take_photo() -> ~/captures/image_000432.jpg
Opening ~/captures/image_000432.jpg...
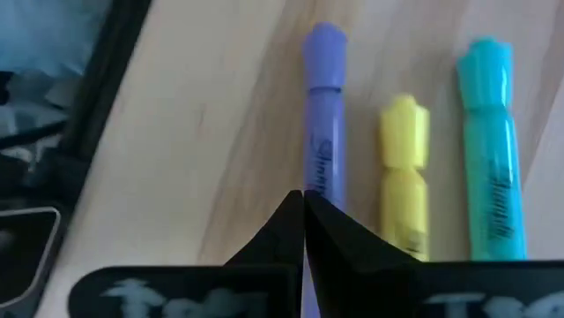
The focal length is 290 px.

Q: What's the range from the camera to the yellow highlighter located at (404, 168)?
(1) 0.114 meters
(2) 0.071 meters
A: 1
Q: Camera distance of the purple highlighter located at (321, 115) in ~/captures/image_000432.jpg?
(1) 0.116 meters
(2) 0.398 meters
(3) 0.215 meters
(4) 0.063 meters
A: 1
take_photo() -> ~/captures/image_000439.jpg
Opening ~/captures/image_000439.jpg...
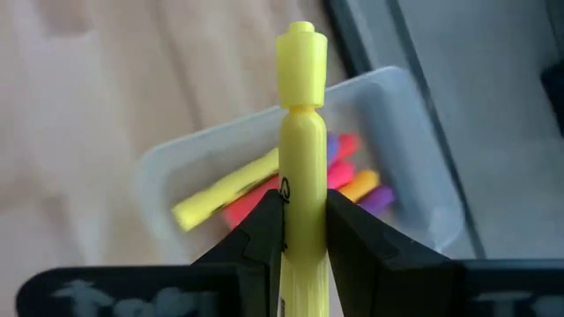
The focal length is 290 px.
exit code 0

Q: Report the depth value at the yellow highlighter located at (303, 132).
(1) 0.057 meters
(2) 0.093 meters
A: 2
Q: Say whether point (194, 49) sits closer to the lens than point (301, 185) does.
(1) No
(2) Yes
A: 1
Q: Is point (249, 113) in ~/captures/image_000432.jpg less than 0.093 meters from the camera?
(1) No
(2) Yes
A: 1
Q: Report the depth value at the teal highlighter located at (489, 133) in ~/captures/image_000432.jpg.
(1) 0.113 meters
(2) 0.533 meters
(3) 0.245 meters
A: 1
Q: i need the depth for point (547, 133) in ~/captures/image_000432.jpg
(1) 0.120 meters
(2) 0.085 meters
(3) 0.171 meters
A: 1
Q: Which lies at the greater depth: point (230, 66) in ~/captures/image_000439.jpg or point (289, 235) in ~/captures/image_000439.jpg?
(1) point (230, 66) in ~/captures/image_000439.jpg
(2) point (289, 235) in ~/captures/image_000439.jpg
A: 1
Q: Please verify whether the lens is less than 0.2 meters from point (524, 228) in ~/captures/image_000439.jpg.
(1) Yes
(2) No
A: 2
